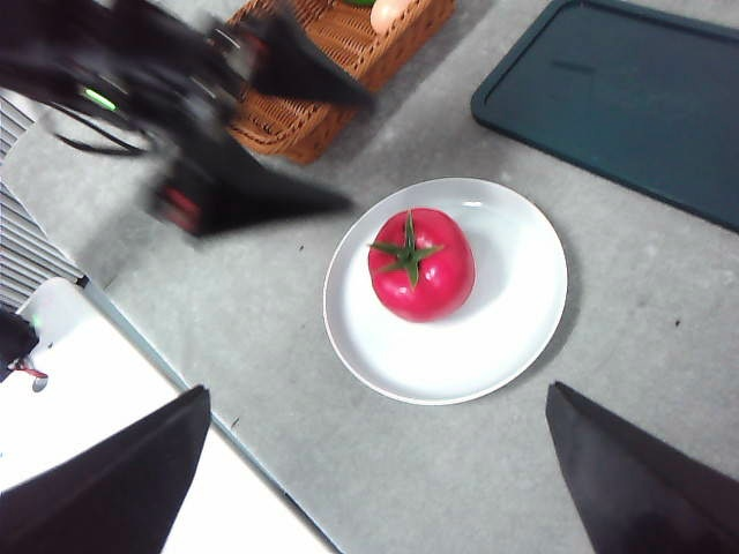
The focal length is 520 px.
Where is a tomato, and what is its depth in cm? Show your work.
Location: (422, 264)
Endpoints: (403, 211), (438, 318)
Size in the image = √((438 − 403)² + (318 − 211)²) = 113 px
Physical size ≈ 7.9 cm
Distance from the camera = focal length × physical size / size in the image = 520 × 7.9 / 113 = 36.4 cm
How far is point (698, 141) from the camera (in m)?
0.386
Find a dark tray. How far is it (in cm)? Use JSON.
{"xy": [621, 89], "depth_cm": 42.7}
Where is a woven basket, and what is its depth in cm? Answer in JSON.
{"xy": [296, 129], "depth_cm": 45.6}
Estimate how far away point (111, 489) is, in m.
0.085
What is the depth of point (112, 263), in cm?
54.3
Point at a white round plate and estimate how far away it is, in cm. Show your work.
Location: (455, 358)
Endpoints: (333, 347), (556, 235)
Size in the image = √((556 − 333)² + (347 − 235)²) = 250 px
Physical size ≈ 18.6 cm
Distance from the camera = focal length × physical size / size in the image = 520 × 18.6 / 250 = 38.7 cm
